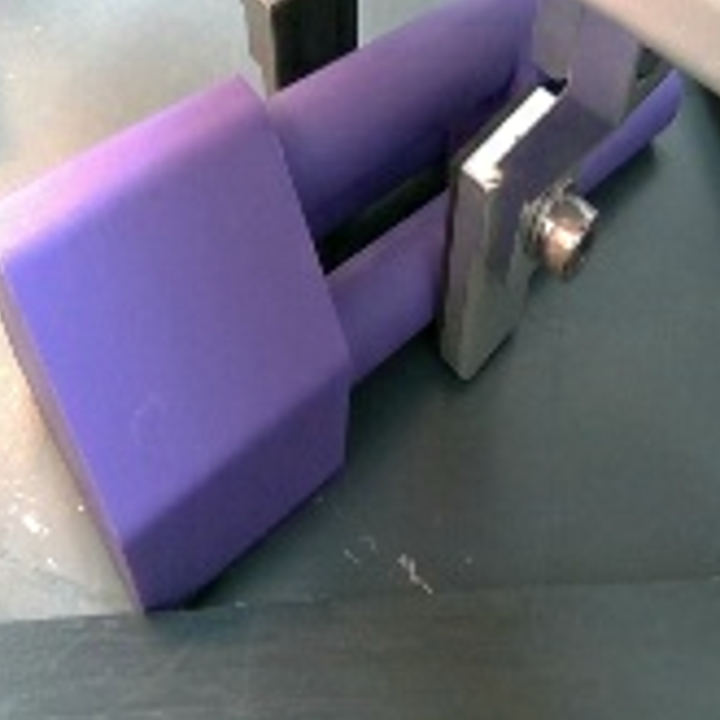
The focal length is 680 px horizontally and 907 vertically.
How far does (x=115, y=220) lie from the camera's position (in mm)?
94

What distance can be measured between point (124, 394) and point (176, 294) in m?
0.013

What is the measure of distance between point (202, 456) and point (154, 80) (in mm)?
110

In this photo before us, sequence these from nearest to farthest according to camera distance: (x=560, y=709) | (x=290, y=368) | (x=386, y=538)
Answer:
(x=560, y=709) → (x=290, y=368) → (x=386, y=538)

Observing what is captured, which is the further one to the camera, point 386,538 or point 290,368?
point 386,538

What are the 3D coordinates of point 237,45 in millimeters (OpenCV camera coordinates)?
(-33, -65, 187)

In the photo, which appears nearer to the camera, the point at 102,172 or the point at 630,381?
the point at 102,172

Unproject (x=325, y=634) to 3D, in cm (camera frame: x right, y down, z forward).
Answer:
(-0.5, 3.0, 9.7)

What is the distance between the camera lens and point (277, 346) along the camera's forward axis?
10.2cm

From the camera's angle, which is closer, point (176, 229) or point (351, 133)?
point (176, 229)

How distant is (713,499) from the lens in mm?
129

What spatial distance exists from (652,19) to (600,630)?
62 millimetres

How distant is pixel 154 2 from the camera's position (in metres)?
0.194

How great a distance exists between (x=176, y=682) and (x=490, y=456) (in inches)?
2.68

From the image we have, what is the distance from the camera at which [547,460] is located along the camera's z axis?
0.432 ft

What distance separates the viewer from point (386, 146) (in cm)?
12.3

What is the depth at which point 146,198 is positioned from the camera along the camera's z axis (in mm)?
97

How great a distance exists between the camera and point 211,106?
0.338 ft

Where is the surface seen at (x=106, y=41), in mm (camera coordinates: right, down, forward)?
(-69, -65, 185)

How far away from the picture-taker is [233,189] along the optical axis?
103mm

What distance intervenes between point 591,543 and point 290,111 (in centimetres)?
7.9

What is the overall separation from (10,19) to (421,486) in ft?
0.502

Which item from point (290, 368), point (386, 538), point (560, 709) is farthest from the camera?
point (386, 538)
